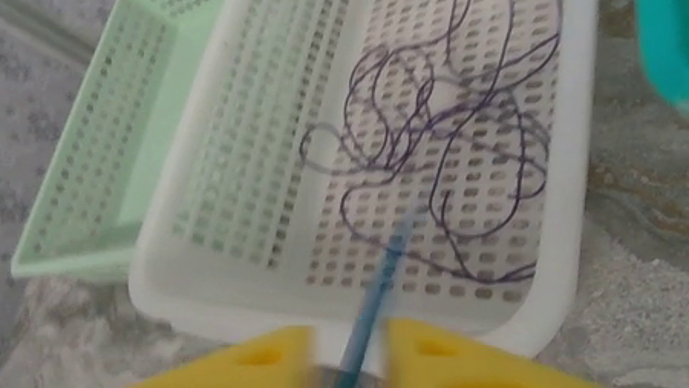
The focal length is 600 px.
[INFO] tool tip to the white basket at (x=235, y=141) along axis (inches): 11.4
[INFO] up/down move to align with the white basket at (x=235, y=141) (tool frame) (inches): 4.3 down
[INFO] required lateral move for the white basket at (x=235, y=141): left
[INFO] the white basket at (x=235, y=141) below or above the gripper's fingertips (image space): above
